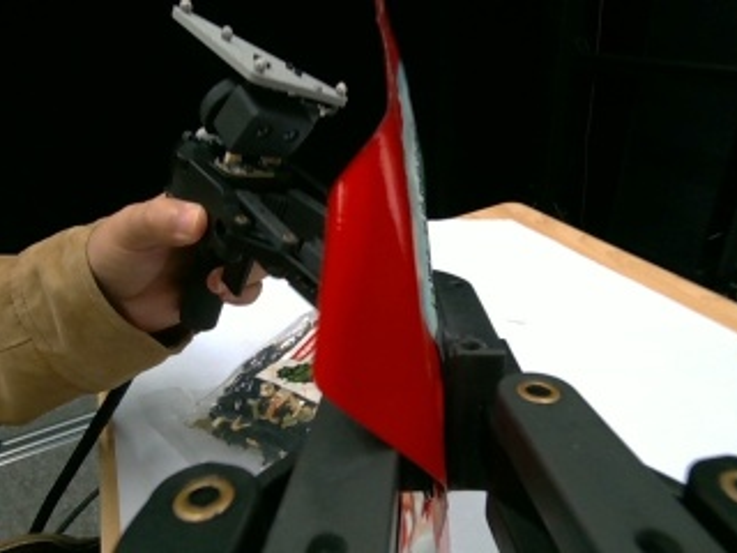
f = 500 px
Which is the more faraway one, the surface at 597,330 or the surface at 298,434? -> surface at 597,330
Find the distance between the surface at 728,217 and the camera. (Unit: centimeters) Digits only. -> 143.7
Need depth of the surface at 450,137 from the camera. (Unit: centimeters) Digits only. -> 143.6
